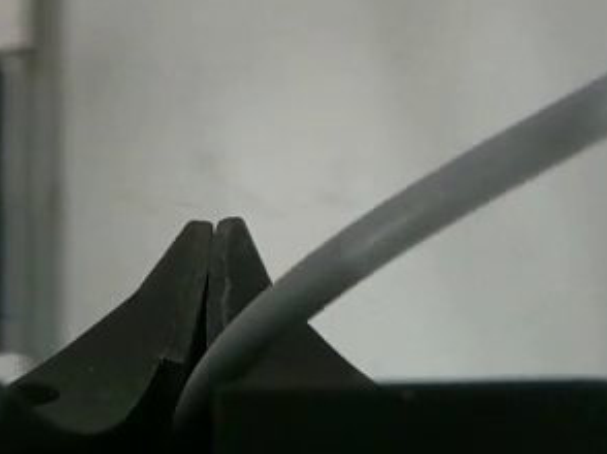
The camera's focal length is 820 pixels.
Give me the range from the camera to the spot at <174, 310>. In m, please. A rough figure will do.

Maybe 0.10 m.

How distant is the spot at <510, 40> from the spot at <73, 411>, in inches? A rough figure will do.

Roughly 18 in.

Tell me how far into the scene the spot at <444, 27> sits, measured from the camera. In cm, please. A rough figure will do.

Its depth is about 48 cm.

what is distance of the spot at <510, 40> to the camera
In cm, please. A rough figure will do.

It's roughly 47 cm from the lens.

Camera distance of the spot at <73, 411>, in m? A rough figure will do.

It's about 0.07 m away.

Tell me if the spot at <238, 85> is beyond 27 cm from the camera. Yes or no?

yes

